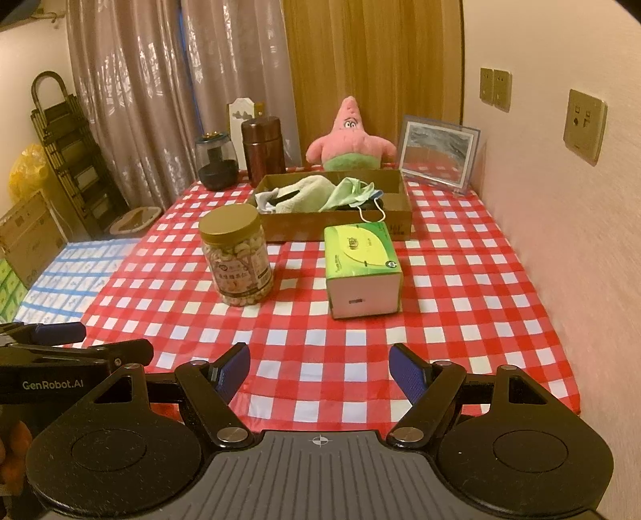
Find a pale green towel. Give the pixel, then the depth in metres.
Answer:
[309,192], 0.571 metres

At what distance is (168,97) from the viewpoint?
147.1 centimetres

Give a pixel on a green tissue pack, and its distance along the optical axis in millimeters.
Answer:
(361, 260), 385 millimeters

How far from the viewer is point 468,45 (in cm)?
56.3

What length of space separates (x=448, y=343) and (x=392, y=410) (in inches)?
4.94

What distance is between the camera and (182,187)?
76.25 inches

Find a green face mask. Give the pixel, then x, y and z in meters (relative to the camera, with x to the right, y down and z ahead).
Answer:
[355, 190], at (0.068, -0.168, 0.567)

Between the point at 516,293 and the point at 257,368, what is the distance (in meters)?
0.417

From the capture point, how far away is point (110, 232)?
1.828m

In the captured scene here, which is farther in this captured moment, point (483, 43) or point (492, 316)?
point (483, 43)

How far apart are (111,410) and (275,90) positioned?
5.933ft

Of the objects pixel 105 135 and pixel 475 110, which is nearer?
pixel 475 110

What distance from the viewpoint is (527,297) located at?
1.339 feet

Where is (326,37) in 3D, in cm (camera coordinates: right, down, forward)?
(1.6, -66.7, 63.6)

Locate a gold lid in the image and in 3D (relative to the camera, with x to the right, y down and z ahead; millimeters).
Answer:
(230, 223), at (-128, -75, 408)

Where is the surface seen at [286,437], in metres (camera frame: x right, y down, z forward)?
(-0.008, 0.037, 0.061)

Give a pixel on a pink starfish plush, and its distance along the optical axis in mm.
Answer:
[351, 138], 710 mm

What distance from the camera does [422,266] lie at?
1.620 ft

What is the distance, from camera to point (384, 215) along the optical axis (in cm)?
50.4

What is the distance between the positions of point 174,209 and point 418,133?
701mm

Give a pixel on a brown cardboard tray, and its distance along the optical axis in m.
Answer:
(397,218), 0.527 m

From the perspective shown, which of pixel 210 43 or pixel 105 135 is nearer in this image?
pixel 210 43

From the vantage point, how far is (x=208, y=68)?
1381 mm
